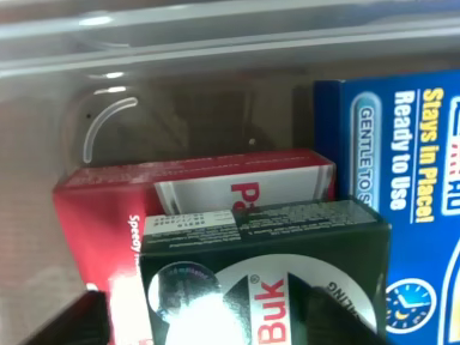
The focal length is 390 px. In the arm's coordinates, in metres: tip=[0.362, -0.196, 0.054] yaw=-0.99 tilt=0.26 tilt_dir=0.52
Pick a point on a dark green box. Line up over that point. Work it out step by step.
Dark green box: at (235, 264)
Spot straight below the gripper: (192, 300)
Gap right in the image ≈ 0.010 m
Gap up in the image ≈ 0.010 m
Image right, in the arm's axes = (cos(yaw), sin(yaw)) = (cos(-0.99), sin(-0.99)) = (0.549, -0.836)
Image up, in the arm's axes = (-sin(yaw), cos(yaw)) = (0.836, 0.549)
Move = gap right × image right + gap up × image up = 0.010 × (0.549, -0.836) + 0.010 × (0.836, 0.549) = (0.014, -0.003) m
Goal = tip + move = (0.362, -0.196) + (0.014, -0.003) = (0.376, -0.199) m
Length of the move = √(0.014² + (-0.003)²) = 0.014 m
Lined up before moving (within 0.02 m)? 0.014 < 0.02, so yes
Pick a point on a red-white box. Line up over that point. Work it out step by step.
Red-white box: at (107, 198)
Spot straight below the gripper: (192, 300)
Gap right in the image ≈ -0.026 m
Gap up in the image ≈ 0.021 m
Image right, in the arm's axes = (cos(yaw), sin(yaw)) = (cos(-0.99), sin(-0.99)) = (0.549, -0.836)
Image up, in the arm's axes = (-sin(yaw), cos(yaw)) = (0.836, 0.549)
Move = gap right × image right + gap up × image up = -0.026 × (0.549, -0.836) + 0.021 × (0.836, 0.549) = (0.003, 0.033) m
Goal = tip + move = (0.362, -0.196) + (0.003, 0.033) = (0.365, -0.163) m
Length of the move = √(0.003² + 0.033²) = 0.033 m
Lined up before moving (within 0.02 m)? 0.033 ≥ 0.02, so no
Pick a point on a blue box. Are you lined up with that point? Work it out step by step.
Blue box: at (448, 141)
Spot straight below the gripper: (192, 300)
Gap right in the image ≈ 0.077 m
Gap up in the image ≈ 0.038 m
Image right, in the arm's axes = (cos(yaw), sin(yaw)) = (cos(-0.99), sin(-0.99)) = (0.549, -0.836)
Image up, in the arm's axes = (-sin(yaw), cos(yaw)) = (0.836, 0.549)
Move = gap right × image right + gap up × image up = 0.077 × (0.549, -0.836) + 0.038 × (0.836, 0.549) = (0.074, -0.044) m
Goal = tip + move = (0.362, -0.196) + (0.074, -0.044) = (0.436, -0.240) m
Length of the move = √(0.074² + (-0.044)²) = 0.086 m
Lined up (within 0.02 m)? 0.086 ≥ 0.02, so no
